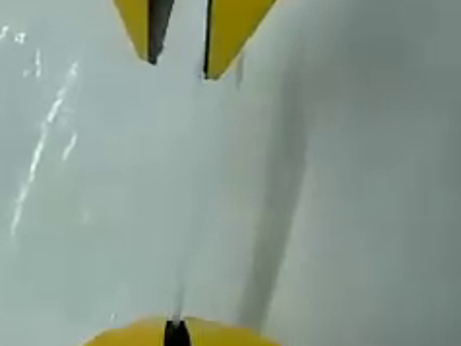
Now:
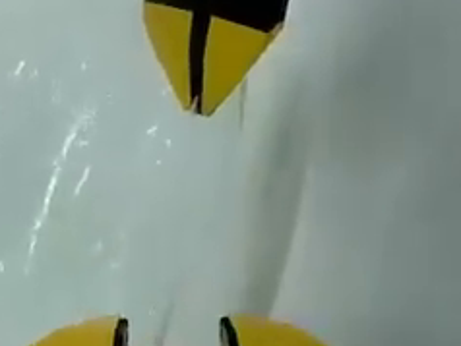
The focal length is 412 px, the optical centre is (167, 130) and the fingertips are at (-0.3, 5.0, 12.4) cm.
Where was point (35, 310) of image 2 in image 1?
[26, 291]
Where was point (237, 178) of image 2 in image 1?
[235, 148]
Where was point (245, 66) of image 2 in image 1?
[257, 17]
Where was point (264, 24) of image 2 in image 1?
out of view
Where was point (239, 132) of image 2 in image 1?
[235, 99]
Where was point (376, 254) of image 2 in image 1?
[378, 232]
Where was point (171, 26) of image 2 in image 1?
out of view
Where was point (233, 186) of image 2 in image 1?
[231, 156]
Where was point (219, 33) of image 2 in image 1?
out of view
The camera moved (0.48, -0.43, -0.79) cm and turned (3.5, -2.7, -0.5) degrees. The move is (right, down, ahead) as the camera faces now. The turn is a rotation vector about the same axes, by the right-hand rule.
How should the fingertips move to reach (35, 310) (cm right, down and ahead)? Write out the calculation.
In image 1: (26, 291)
Lens distortion: too large to triangulate
Depth ≈ 20.1 cm
Right of the camera ≈ -7.2 cm
Down from the camera ≈ 9.8 cm
Offset = (right, down, depth) - fingertips = (-7.2, 9.8, 20.1) - (-0.3, 5.0, 12.4) = (-6.9, 4.8, 7.7) cm
Between the fingers? no
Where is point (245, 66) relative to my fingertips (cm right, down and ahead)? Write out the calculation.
In image 1: (257, 17)
Lens distortion: too large to triangulate
Depth ≈ 14.3 cm
Right of the camera = (x - centre x) * depth / focal length = (245 - 167) * 14.3 / 412 = 2.7 cm
Down from the camera = (y - centre y) * depth / focal length = (66 - 130) * 14.3 / 412 = -2.2 cm
Offset = (right, down, depth) - fingertips = (2.7, -2.2, 14.3) - (-0.3, 5.0, 12.4) = (3.0, -7.2, 1.9) cm
Between the fingers? no
